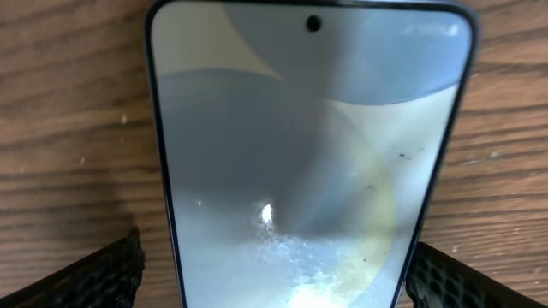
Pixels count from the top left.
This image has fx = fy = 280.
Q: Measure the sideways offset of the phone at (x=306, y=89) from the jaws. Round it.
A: right by 1 cm
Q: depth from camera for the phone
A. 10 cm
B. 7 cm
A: B
